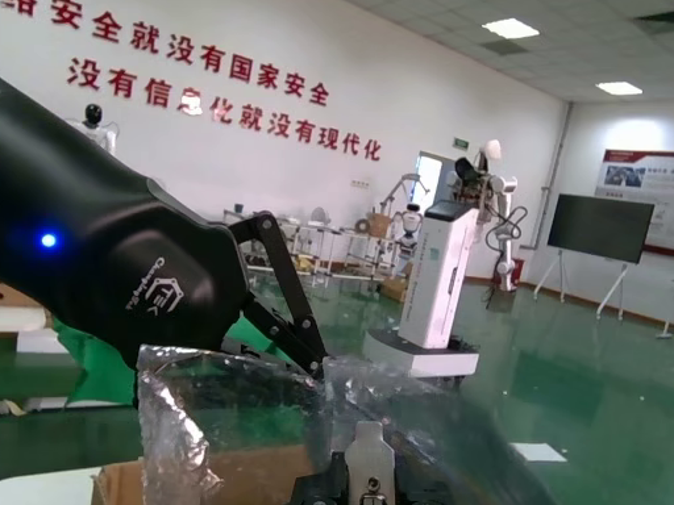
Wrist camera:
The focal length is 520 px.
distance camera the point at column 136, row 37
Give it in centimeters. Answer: roughly 568.9 cm
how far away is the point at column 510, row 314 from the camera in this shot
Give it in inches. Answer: roughly 260.8 in
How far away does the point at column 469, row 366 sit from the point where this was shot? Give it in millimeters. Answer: roughly 3484 mm
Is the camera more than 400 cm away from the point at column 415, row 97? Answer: yes
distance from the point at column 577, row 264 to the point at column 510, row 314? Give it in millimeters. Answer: roughly 2262 mm
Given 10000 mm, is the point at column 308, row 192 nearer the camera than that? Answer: yes
